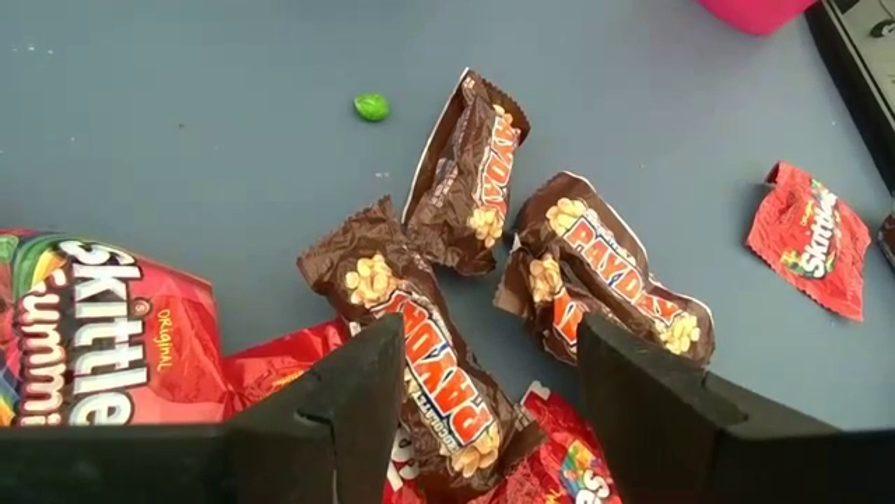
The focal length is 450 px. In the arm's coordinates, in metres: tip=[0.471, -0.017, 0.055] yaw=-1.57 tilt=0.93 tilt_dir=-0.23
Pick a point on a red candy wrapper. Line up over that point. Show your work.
Red candy wrapper: at (808, 235)
Where the gripper would land: (457, 367)
Gap right in the picture ≈ 0.212 m
Gap up in the picture ≈ 0.098 m
Picture right, in the arm's axes = (cos(yaw), sin(yaw)) = (cos(-1.57), sin(-1.57)) = (0.001, -1.000)
Picture up, in the arm's axes = (-sin(yaw), cos(yaw)) = (1.000, 0.001)
Move = gap right · picture right + gap up · picture up = 0.212 · (0.001, -1.000) + 0.098 · (1.000, 0.001) = (0.098, -0.212) m
Target = tip + move = (0.471, -0.017) + (0.098, -0.212) = (0.569, -0.229) m
Distance to move = √(0.098² + (-0.212)²) = 0.234 m
Lined up to begin with (within 0.02 m)? 0.234 ≥ 0.02, so no
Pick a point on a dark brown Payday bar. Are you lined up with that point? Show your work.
Dark brown Payday bar: at (455, 210)
Where the gripper would land: (457, 367)
Gap right in the picture ≈ 0.000 m
Gap up in the picture ≈ 0.058 m
Picture right, in the arm's axes = (cos(yaw), sin(yaw)) = (cos(-1.57), sin(-1.57)) = (0.001, -1.000)
Picture up, in the arm's axes = (-sin(yaw), cos(yaw)) = (1.000, 0.001)
Move = gap right · picture right + gap up · picture up = 0.000 · (0.001, -1.000) + 0.058 · (1.000, 0.001) = (0.058, 0.000) m
Target = tip + move = (0.471, -0.017) + (0.058, 0.000) = (0.529, -0.017) m
Distance to move = √(0.058² + 0.000²) = 0.058 m
Lined up (within 0.02 m)? 0.058 ≥ 0.02, so no
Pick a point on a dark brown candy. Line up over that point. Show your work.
Dark brown candy: at (576, 273)
Where the gripper would land: (457, 367)
Gap right in the picture ≈ 0.051 m
Gap up in the picture ≈ 0.044 m
Picture right, in the arm's axes = (cos(yaw), sin(yaw)) = (cos(-1.57), sin(-1.57)) = (0.001, -1.000)
Picture up, in the arm's axes = (-sin(yaw), cos(yaw)) = (1.000, 0.001)
Move = gap right · picture right + gap up · picture up = 0.051 · (0.001, -1.000) + 0.044 · (1.000, 0.001) = (0.044, -0.051) m
Target = tip + move = (0.471, -0.017) + (0.044, -0.051) = (0.515, -0.068) m
Distance to move = √(0.044² + (-0.051)²) = 0.067 m
Lined up to begin with (within 0.02 m)? 0.067 ≥ 0.02, so no
